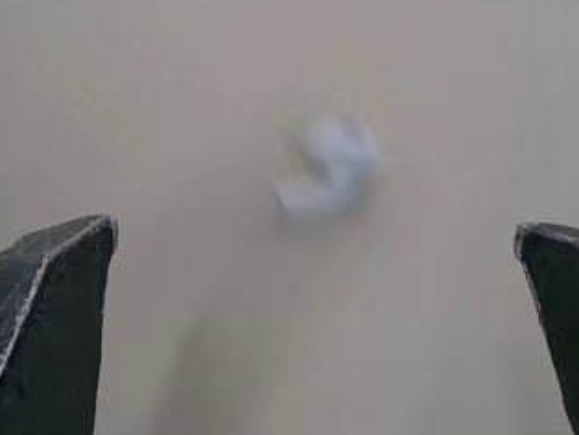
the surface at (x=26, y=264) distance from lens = 0.08 m
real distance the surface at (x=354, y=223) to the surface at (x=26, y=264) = 0.09 m
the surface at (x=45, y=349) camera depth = 0.07 m
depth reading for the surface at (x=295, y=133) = 0.16 m
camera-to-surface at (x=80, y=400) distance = 0.08 m
